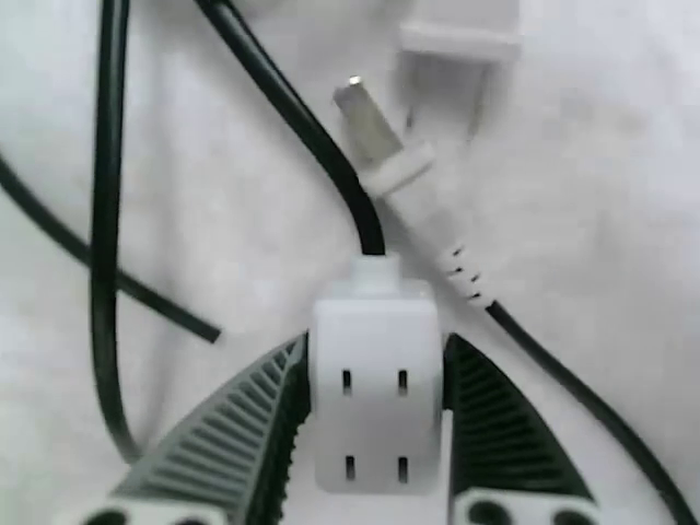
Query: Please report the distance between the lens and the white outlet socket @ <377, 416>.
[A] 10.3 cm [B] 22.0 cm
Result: A
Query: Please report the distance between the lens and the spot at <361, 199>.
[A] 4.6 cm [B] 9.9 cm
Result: B
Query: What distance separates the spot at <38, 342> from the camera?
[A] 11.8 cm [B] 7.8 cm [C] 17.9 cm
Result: A
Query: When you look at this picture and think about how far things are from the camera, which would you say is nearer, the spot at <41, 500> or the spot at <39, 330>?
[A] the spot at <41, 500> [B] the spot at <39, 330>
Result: B
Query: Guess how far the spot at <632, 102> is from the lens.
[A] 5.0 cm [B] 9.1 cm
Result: B
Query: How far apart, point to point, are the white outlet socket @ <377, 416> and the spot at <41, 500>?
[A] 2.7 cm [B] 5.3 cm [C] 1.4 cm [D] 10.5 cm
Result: D
